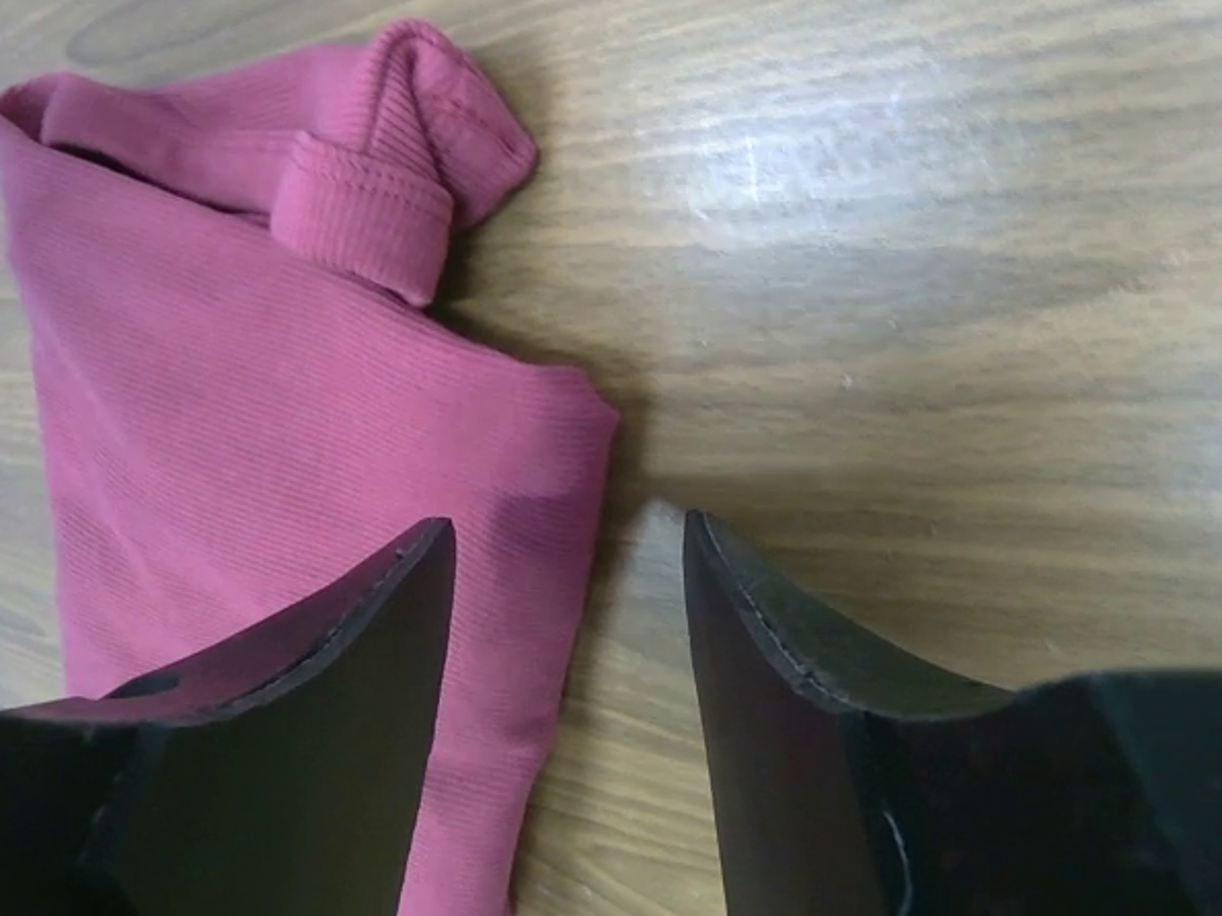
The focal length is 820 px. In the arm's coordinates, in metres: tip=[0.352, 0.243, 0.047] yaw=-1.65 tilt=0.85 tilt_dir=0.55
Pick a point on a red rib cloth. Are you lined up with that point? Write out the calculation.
Red rib cloth: pixel (228, 239)
Going straight down, the gripper lands at: (580, 526)
Gap right in the image ≈ -0.079 m
Gap up in the image ≈ 0.055 m
Image right, in the arm's axes = (cos(yaw), sin(yaw)) = (cos(-1.65), sin(-1.65)) = (-0.079, -0.997)
Image up, in the arm's axes = (-sin(yaw), cos(yaw)) = (0.997, -0.079)
Move = gap right * image right + gap up * image up = -0.079 * (-0.079, -0.997) + 0.055 * (0.997, -0.079) = (0.061, 0.074) m
Goal = tip + move = (0.352, 0.243) + (0.061, 0.074) = (0.413, 0.317) m
Distance to move = sqrt(0.061^2 + 0.074^2) = 0.096 m
Lined up (within 0.02 m)? 0.096 >= 0.02, so no
